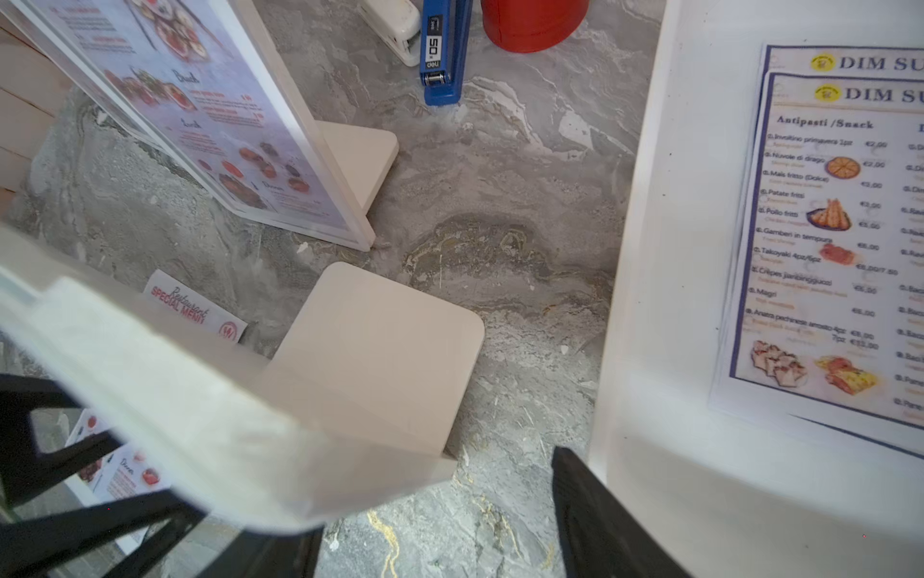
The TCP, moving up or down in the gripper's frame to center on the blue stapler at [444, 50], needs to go 0.13 meters up.
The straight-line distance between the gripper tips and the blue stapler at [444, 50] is 0.29 meters.
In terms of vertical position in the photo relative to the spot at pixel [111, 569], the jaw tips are further up.
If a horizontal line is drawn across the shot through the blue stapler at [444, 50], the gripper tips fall below it.
